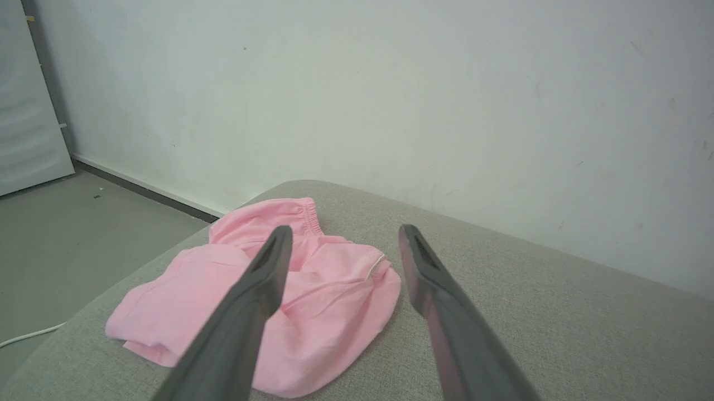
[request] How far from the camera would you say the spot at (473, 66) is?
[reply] I'd estimate 0.502 m.
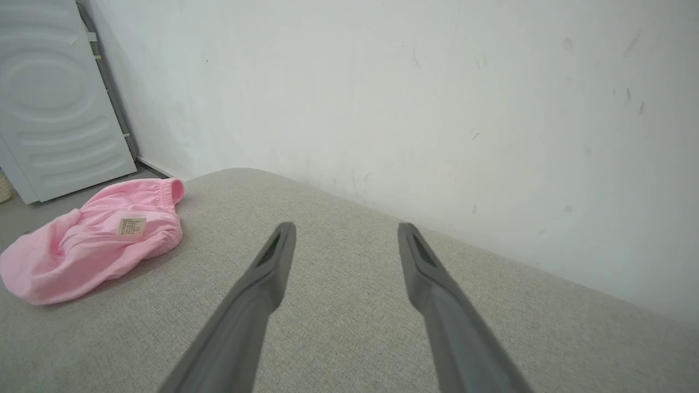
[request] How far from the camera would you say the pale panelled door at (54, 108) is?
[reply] I'd estimate 1.103 m.
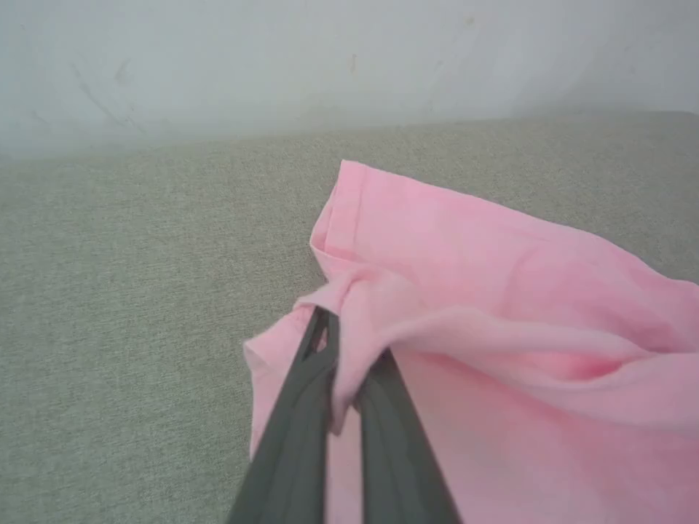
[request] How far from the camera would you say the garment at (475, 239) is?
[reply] I'd estimate 0.253 m.
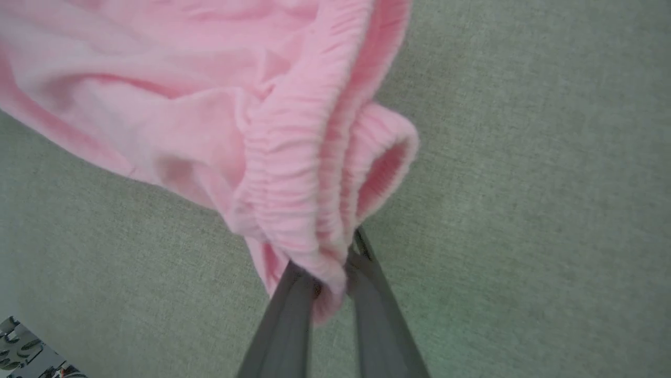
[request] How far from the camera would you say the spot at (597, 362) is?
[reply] I'd estimate 0.105 m.
